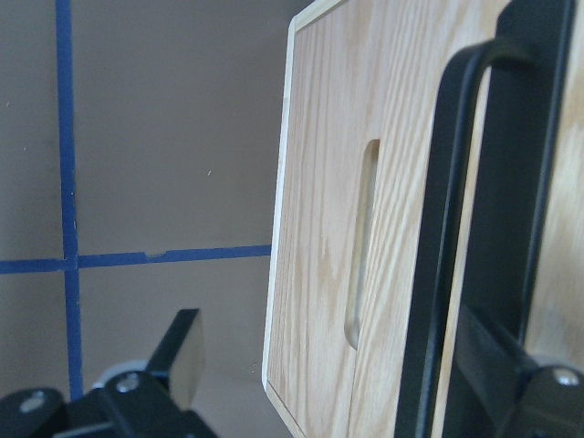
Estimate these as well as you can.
Please report the distance between the lens and the surface at (493, 107).
[a] 79 mm [b] 43 mm [c] 144 mm
[c] 144 mm
How far away does the surface at (105, 203) sit from the point where this was shot?
[a] 637 mm [b] 1218 mm [c] 2328 mm [d] 333 mm
[d] 333 mm
What's the camera's distance to the surface at (372, 179)?
[a] 248 mm [b] 367 mm [c] 542 mm
[a] 248 mm
What's the z-distance of the surface at (90, 361) from the camera?
[a] 582 mm [b] 977 mm [c] 346 mm [d] 206 mm
[c] 346 mm
Quick one: depth of the surface at (151, 238)?
[a] 492 mm [b] 351 mm [c] 250 mm
[b] 351 mm
Which one is more in the foreground, the surface at (102, 424) or the surface at (380, 221)?
[a] the surface at (102, 424) [b] the surface at (380, 221)
[a] the surface at (102, 424)
